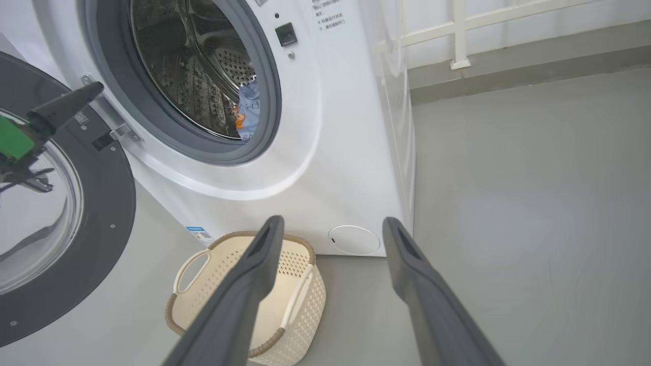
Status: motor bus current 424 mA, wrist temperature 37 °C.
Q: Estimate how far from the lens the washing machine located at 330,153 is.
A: Depth: 373mm.
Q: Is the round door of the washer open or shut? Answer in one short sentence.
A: The round door is open.
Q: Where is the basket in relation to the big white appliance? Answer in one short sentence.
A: The basket is on the floor in front of the white appliance.
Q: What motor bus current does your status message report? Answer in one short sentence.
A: The motor bus current is 424 mA.
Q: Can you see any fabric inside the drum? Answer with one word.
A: Yes
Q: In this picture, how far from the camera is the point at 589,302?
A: It's about 350mm away.
